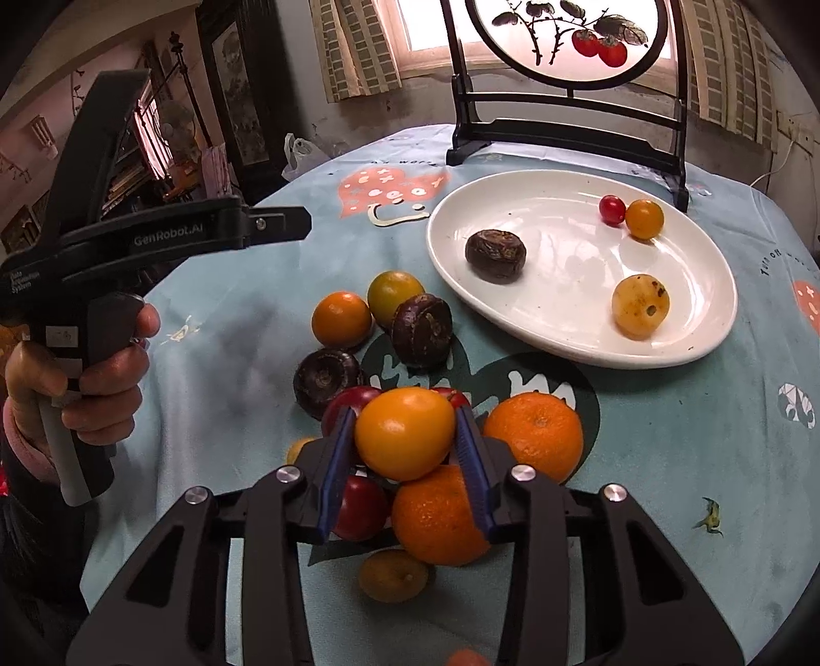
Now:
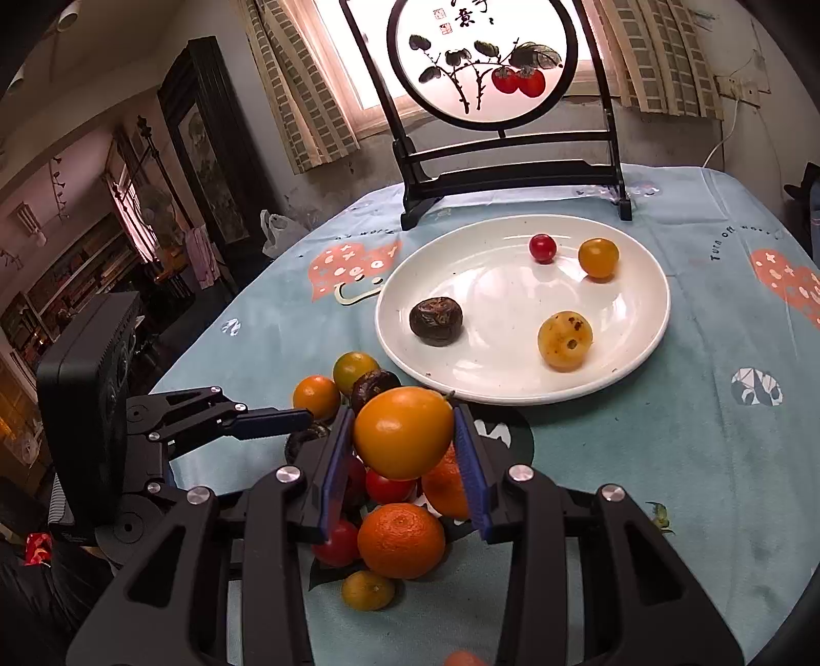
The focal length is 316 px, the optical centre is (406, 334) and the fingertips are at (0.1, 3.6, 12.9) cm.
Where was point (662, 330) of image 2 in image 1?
[731, 323]
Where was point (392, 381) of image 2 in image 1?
[444, 311]
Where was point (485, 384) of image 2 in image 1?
[551, 333]
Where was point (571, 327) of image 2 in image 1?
[654, 292]
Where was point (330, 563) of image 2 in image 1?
[352, 538]
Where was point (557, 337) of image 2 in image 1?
[639, 298]
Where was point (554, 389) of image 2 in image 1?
[626, 353]
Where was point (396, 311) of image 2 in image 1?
[447, 237]
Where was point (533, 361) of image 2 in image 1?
[602, 321]
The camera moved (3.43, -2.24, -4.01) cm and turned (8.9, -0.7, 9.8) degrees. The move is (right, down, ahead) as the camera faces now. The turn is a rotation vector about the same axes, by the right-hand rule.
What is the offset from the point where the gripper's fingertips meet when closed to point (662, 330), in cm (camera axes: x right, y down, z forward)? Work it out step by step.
Same point in image 1: (731, 323)
Lens distortion: too large to triangulate
Depth ≈ 15.2 cm
Right of the camera ≈ 16.4 cm
Down from the camera ≈ -0.2 cm
Offset = (right, down, depth) - fingertips = (16.4, -0.2, 15.2) - (0.1, 3.6, 12.9) = (16.3, -3.8, 2.3) cm
Would the fingertips close on that exact spot? no
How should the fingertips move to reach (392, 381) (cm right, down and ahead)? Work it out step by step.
Same point in image 1: (444, 311)
Lens distortion: small
Corrected for the turn = (444, 311) rotated by (-8.9, 0.7, -9.8) degrees = (448, 353)
Shift in x = 448 - 392 = 56 px
Pixels from centre = 448 - 406 = 42 px
Depth = (focal length × move right - pixels from centre × move ahead) / shift = (316 × 3.43 - 42 × (-4.01)) / 56 = (1083.88 - (-168.42)) / 56 = 1252.3 / 56 = 22.4 cm
Right of the camera = (x - centre x) × depth / focal length = (392 - 406) × 22.4 / 316 = -1.0 cm
Down from the camera = (y - centre y) × depth / focal length = (381 - 334) × 22.4 / 316 = 3.3 cm
Offset = (right, down, depth) - fingertips = (-1.0, 3.3, 22.4) - (0.1, 3.6, 12.9) = (-1.1, -0.3, 9.5) cm
Would the fingertips close on that exact spot? no
